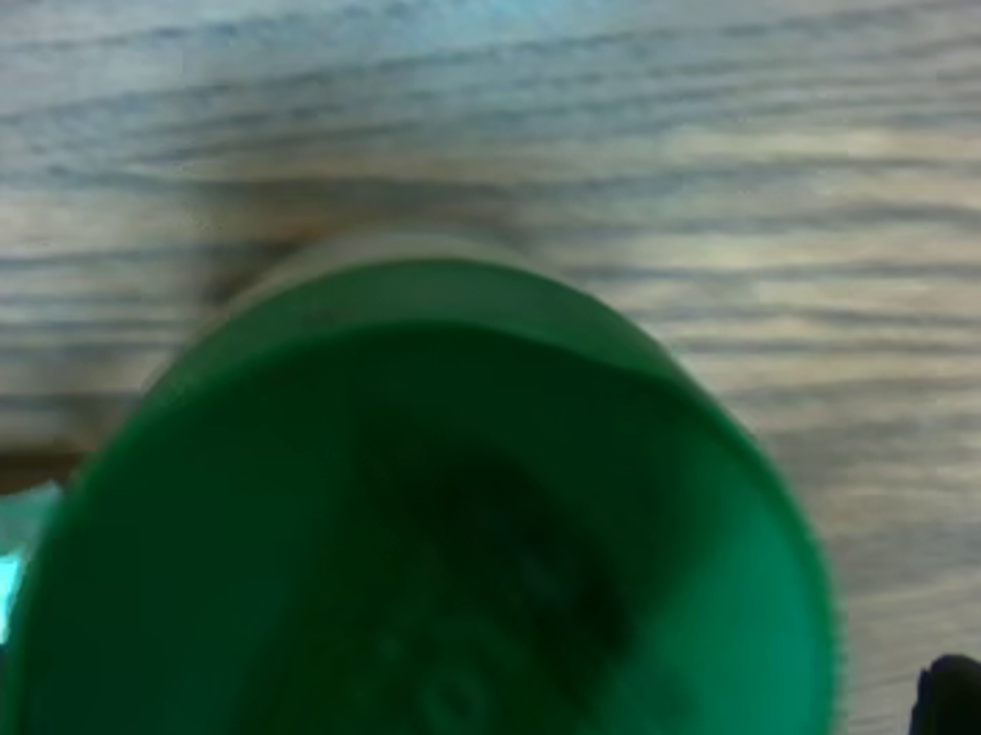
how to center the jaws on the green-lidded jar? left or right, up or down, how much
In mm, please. You'd go 4 mm left and 26 mm up.
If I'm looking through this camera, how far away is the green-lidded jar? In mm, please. 66 mm, roughly.
